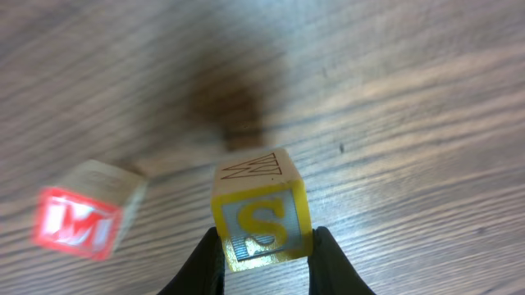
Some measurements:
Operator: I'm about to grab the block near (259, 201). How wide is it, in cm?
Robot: Roughly 2.9 cm.
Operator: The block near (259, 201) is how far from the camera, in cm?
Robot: The camera is 8.1 cm from the block near (259, 201).
